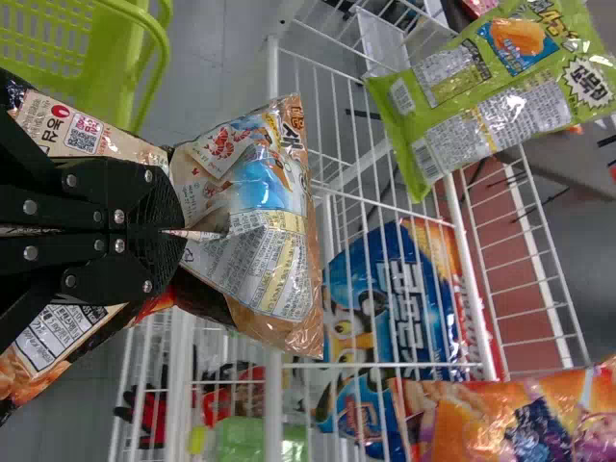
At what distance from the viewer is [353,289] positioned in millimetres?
469

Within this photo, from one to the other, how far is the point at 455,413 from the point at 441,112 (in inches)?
11.36

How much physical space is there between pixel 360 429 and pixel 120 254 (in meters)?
0.350

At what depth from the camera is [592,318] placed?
97.81 inches

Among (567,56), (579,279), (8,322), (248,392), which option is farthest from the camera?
(579,279)

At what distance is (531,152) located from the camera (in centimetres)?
107.3

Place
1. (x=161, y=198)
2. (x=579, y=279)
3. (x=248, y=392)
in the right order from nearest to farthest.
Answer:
(x=161, y=198), (x=248, y=392), (x=579, y=279)

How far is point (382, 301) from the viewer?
44.4 centimetres

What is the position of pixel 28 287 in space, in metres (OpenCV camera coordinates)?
(-0.078, 0.016, 0.103)

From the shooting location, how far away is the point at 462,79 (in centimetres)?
39.0

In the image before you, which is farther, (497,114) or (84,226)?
(497,114)

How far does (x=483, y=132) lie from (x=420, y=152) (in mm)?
66

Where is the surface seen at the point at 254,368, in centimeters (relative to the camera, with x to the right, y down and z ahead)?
(-9.0, 21.8, 59.0)

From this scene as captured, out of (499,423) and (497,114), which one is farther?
(497,114)

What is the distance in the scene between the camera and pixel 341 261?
0.503 m

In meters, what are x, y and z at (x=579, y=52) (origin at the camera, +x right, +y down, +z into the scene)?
(0.257, -0.170, 0.361)

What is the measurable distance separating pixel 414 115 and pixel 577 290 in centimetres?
274.1

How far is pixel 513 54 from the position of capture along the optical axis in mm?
375

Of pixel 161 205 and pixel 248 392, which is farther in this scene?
pixel 248 392

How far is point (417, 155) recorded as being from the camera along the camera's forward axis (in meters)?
0.420

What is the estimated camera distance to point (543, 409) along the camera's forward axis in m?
0.278

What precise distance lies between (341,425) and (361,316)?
124mm

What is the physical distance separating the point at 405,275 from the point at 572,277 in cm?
268.8
